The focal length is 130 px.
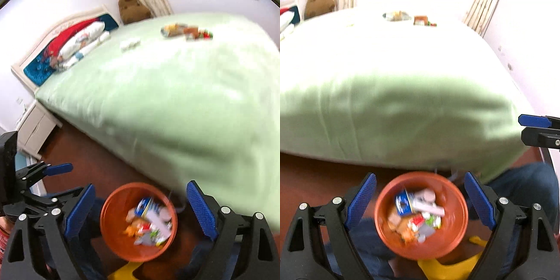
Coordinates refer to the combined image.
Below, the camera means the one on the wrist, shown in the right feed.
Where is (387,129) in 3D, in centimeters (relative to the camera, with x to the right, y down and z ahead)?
(-5.4, -1.7, 21.5)

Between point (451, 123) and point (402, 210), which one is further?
point (402, 210)

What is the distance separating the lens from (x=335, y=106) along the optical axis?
0.534ft

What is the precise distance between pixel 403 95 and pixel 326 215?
0.157 meters

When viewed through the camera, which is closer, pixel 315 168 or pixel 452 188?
pixel 452 188

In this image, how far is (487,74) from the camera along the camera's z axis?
0.202 metres

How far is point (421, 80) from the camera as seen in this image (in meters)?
0.163

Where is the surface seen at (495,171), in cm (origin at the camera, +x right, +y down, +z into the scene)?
(22.7, 9.5, 34.2)

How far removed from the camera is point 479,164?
337mm

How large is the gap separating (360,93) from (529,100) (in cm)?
164.0

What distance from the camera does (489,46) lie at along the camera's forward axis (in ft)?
1.208

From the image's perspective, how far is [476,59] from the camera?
22.4 cm

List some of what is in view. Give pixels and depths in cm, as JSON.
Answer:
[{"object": "round orange plastic bin", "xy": [450, 240], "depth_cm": 28.6}]

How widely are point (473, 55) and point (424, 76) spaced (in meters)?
0.169

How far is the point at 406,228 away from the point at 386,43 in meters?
0.505

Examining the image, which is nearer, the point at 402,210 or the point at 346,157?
the point at 346,157

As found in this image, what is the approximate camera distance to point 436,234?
0.365 meters

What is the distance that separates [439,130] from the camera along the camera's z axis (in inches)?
8.65
